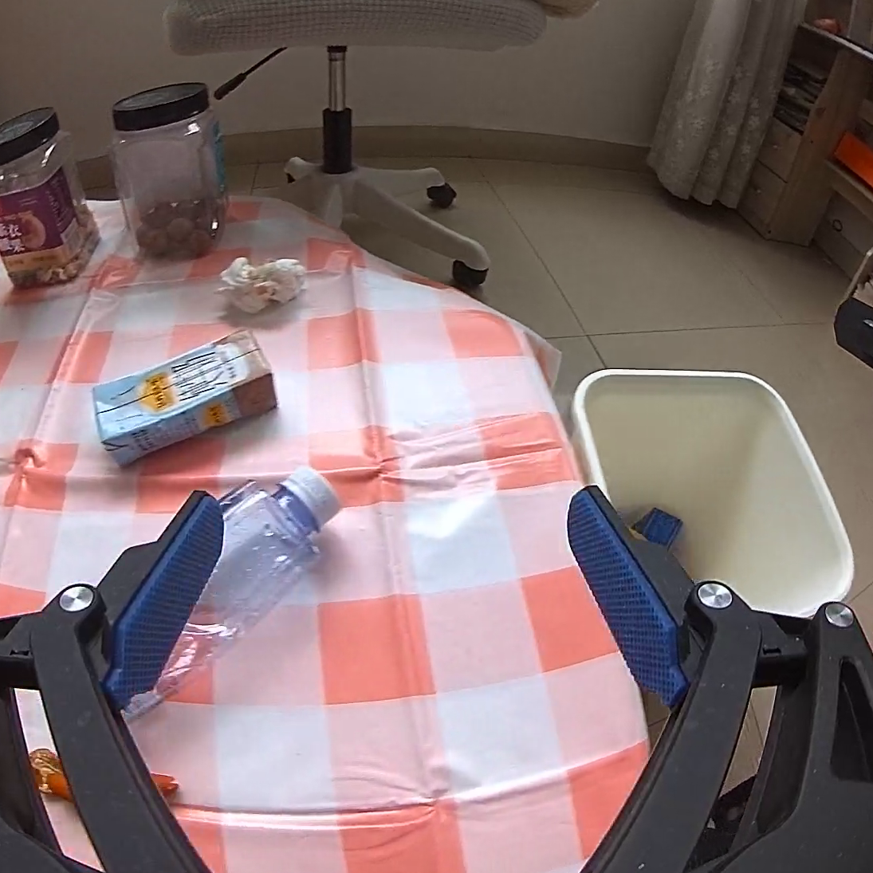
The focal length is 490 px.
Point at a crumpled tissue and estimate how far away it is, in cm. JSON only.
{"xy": [263, 282], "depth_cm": 36.9}
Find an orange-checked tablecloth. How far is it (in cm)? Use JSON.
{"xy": [454, 637], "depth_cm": 22.3}
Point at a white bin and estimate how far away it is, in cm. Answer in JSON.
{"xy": [797, 446], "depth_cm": 31.1}
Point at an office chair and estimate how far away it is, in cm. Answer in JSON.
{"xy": [359, 7], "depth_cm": 40.0}
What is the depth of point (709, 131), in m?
1.014
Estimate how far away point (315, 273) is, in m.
0.421
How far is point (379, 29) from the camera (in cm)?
43.0
